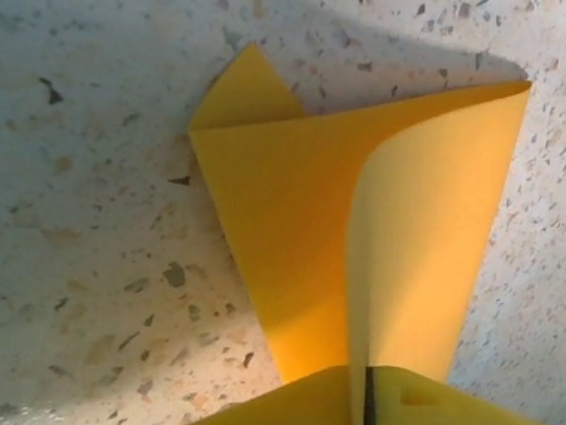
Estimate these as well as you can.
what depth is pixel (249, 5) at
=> 7.5 cm
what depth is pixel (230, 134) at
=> 8.2 cm
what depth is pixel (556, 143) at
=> 14.7 cm
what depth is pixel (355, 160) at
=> 9.6 cm
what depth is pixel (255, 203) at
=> 9.0 cm
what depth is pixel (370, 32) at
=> 8.9 cm
